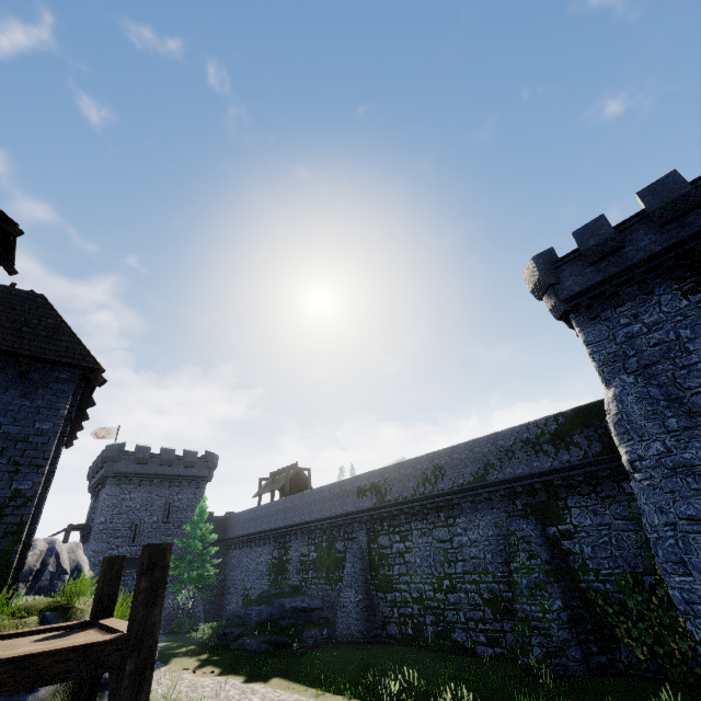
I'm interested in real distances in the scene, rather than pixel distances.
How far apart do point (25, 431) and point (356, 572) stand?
74.6ft

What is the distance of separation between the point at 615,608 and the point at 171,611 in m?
37.9

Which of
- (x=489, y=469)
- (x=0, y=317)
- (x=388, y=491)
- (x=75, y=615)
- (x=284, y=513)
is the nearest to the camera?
(x=75, y=615)

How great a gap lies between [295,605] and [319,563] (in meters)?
4.91

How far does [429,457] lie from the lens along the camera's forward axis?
23000 millimetres

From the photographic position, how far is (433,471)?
22516 millimetres

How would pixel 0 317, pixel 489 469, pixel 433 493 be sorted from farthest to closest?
pixel 433 493, pixel 489 469, pixel 0 317

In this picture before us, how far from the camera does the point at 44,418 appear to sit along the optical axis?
30.6 feet

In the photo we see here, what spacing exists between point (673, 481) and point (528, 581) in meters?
8.04

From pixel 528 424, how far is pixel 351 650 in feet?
55.0

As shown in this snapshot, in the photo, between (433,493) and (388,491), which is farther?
(388,491)

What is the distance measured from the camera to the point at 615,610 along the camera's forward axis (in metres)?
14.6

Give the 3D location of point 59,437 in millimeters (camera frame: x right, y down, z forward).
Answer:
(-8154, 2442, 9828)

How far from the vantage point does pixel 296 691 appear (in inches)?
588

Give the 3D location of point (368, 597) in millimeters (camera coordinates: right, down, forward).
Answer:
(1244, 17001, 24125)

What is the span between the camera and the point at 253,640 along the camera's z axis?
73.9ft

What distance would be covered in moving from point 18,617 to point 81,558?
10.1 meters

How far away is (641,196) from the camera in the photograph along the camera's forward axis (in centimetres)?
1428

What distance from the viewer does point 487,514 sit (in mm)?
19625

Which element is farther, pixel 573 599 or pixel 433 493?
pixel 433 493

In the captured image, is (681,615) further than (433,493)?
No

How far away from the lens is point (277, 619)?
24.1 metres

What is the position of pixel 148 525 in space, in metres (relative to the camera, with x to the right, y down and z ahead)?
(-20.92, 18.08, 36.28)
